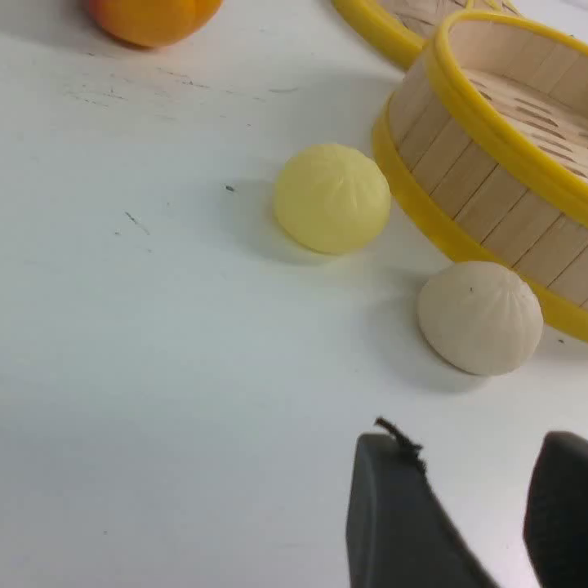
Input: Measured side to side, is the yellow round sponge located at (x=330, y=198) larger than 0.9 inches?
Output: Yes
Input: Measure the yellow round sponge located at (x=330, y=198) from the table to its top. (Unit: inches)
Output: 1.6
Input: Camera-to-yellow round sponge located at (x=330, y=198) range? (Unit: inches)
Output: 12.5
